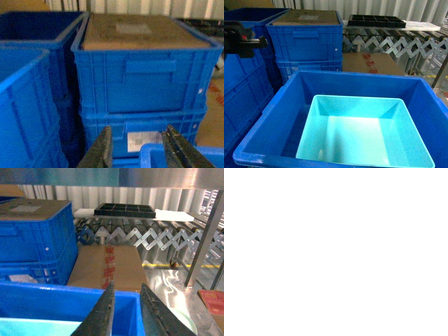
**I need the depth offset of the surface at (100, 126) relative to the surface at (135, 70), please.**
around 2.6 inches

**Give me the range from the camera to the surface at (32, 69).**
around 13.0 inches

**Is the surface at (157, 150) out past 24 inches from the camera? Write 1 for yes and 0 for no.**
0

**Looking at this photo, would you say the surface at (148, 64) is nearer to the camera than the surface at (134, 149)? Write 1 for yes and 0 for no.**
1

